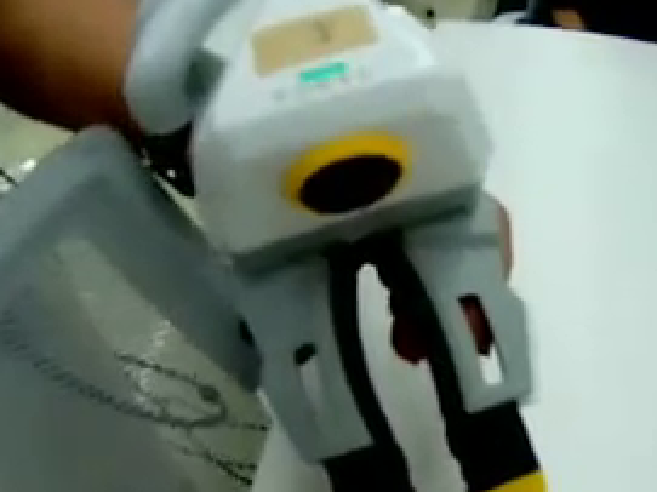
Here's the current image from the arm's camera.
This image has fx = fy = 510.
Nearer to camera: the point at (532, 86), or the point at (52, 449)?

point at (52, 449)

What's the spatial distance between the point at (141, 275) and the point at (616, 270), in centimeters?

27.5

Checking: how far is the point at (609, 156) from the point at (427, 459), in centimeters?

29.1

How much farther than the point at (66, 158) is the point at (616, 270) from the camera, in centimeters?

7.4

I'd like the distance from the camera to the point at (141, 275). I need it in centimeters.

23.9

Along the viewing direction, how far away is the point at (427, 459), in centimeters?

22.5

